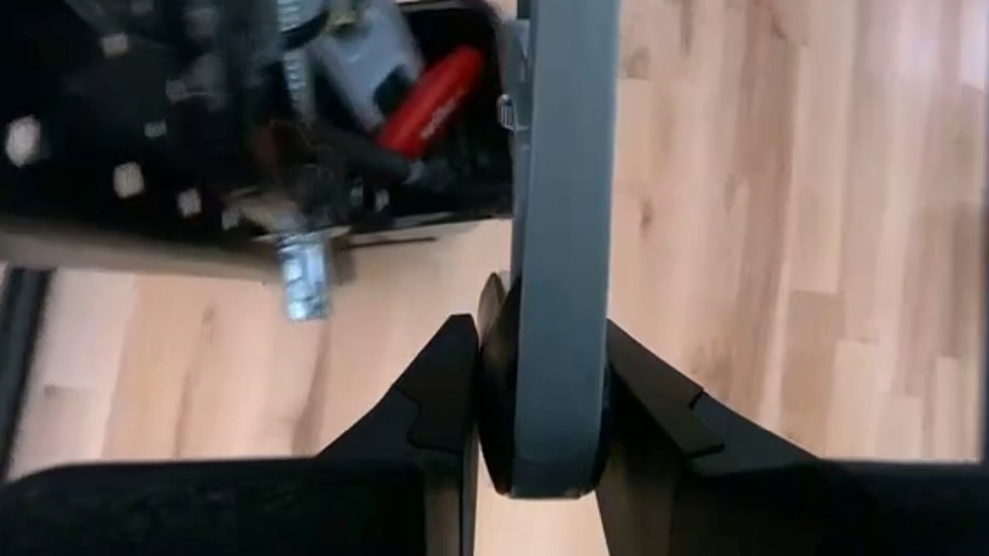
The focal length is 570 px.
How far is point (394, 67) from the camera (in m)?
0.237
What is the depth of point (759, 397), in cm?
44.5
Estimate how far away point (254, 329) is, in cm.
39.2
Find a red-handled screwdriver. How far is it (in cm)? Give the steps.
Position in the image: (414, 126)
Endpoints: (397, 150), (475, 49)
Apparent span = √((475 − 397)² + (150 − 49)²) = 128 px
Actual span ≈ 5.8 cm
Depth = focal length × actual span ÷ apparent span = 570 × 5.8 ÷ 128 = 25.8 cm
